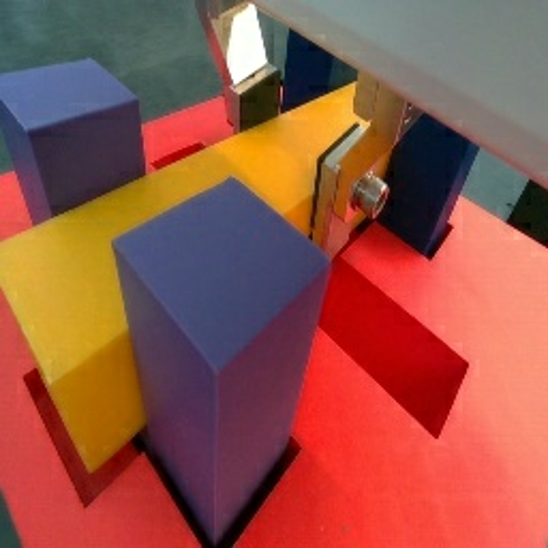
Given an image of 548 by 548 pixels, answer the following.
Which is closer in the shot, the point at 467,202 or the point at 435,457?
the point at 435,457

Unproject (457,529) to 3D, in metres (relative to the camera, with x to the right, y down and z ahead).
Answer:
(0.054, 0.054, 0.094)

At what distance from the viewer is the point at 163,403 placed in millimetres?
72

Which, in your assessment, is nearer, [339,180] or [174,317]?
[174,317]

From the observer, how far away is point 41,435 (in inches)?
3.73

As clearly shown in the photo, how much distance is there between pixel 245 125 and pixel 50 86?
0.214 feet

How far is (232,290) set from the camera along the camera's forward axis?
0.06 metres

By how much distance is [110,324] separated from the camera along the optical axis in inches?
2.88

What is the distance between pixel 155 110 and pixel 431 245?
256 millimetres

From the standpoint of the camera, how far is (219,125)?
0.22 meters

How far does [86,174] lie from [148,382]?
52 millimetres

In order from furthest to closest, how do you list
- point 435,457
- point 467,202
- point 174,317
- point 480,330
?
point 467,202, point 480,330, point 435,457, point 174,317

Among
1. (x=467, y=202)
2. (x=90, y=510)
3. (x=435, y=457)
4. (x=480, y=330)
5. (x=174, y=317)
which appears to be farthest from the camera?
(x=467, y=202)

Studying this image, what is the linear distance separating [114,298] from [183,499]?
0.05 m

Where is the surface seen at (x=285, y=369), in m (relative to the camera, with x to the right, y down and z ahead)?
(0.004, 0.014, 0.069)

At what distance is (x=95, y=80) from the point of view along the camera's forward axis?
10.0 centimetres

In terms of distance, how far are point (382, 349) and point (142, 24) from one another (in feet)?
0.99

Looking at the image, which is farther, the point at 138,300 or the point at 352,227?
the point at 352,227

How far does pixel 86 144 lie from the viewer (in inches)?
3.62

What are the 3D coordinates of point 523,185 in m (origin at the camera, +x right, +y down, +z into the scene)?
(0.267, -0.071, 0.346)

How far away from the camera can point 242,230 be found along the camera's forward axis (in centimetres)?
6.6

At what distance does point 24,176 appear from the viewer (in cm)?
10.1

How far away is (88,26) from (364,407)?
30.9 cm
